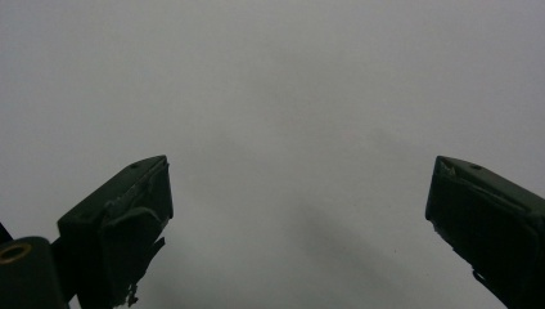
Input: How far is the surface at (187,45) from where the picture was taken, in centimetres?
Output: 20.5
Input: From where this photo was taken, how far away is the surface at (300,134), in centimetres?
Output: 17.3
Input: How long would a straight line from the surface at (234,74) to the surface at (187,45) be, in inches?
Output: 1.8
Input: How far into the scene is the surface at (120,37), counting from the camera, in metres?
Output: 0.209
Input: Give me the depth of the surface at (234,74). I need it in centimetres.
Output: 19.3
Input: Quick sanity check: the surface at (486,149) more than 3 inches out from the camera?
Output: yes
